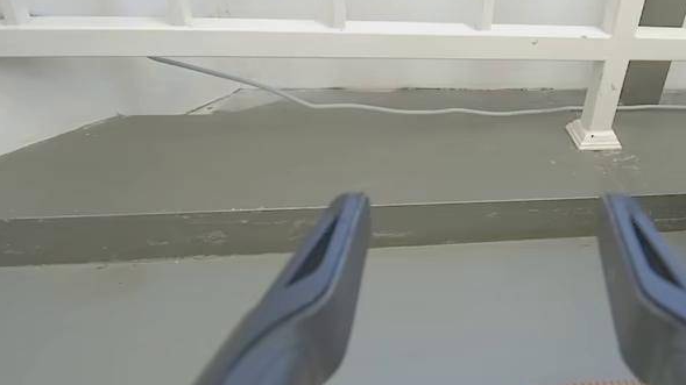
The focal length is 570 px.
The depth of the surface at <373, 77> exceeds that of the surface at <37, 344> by 0.329 metres.
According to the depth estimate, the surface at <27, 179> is 0.817 metres from the camera.
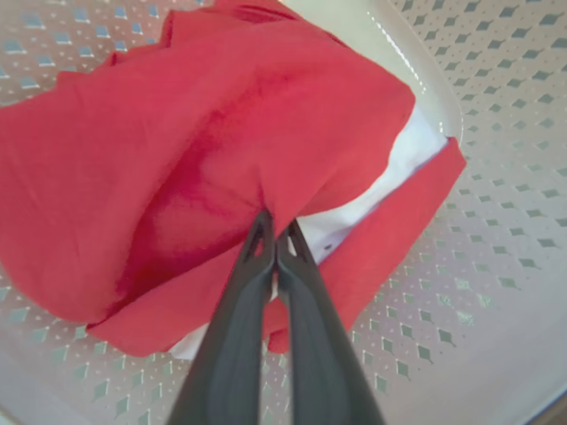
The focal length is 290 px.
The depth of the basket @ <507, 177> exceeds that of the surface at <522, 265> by 0.028 metres.
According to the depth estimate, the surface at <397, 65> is 0.195 metres from the camera.
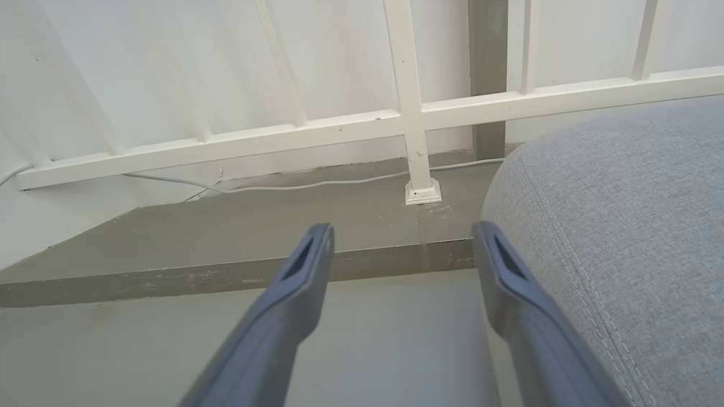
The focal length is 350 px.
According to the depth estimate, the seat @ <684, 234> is 0.178 metres from the camera.
